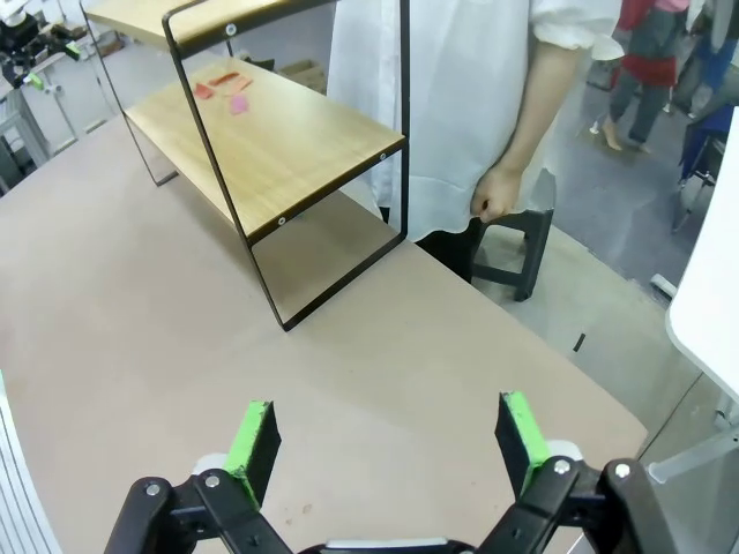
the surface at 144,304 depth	514 millimetres.
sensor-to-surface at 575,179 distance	1801 millimetres.
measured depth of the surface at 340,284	511 millimetres.
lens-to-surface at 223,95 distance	512 millimetres.
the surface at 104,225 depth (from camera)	613 millimetres.
